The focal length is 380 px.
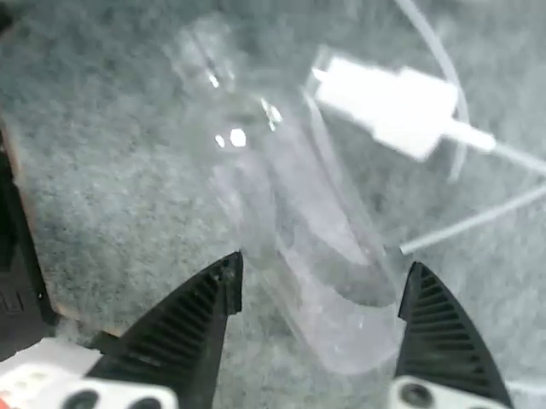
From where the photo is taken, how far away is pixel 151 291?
162mm

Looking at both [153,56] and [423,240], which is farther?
[423,240]

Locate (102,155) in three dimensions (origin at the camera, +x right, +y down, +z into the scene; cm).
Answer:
(-6.6, -1.8, 14.3)

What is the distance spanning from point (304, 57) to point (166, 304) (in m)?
0.093

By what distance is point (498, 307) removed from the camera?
0.573ft

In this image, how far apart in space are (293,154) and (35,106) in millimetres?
93

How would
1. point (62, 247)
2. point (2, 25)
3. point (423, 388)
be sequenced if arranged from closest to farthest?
point (423, 388), point (2, 25), point (62, 247)

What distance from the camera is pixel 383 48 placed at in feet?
0.444

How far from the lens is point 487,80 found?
14.1 centimetres

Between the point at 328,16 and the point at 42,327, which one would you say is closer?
the point at 328,16

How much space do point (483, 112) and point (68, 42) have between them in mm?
149

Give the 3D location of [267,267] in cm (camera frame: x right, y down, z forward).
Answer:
(-0.6, 2.6, 16.0)

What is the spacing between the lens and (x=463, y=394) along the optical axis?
0.250 ft

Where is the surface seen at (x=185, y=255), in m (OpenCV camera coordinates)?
(-0.039, 0.020, 0.157)

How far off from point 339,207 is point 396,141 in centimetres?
3.3

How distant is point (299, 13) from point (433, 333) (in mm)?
107

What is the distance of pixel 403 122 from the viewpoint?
0.472 ft

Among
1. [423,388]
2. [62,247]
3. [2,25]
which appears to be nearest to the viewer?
[423,388]

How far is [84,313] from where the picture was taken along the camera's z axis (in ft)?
0.543

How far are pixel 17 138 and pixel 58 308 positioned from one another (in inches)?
2.87

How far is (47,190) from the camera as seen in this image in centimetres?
14.6

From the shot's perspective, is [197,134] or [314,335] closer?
[197,134]

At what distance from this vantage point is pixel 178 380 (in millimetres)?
82
